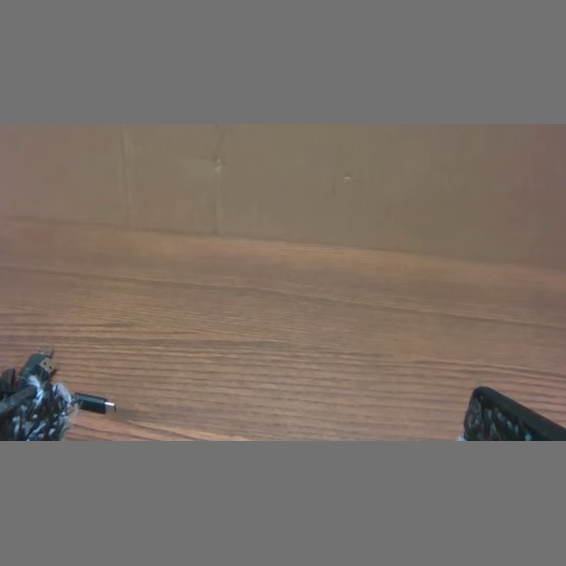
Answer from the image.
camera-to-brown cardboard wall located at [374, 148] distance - 56.4 centimeters
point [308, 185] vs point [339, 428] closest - point [339, 428]
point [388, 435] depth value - 32.0 centimeters
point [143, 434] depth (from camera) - 30.8 centimeters
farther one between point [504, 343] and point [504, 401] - point [504, 343]
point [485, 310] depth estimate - 48.6 centimeters
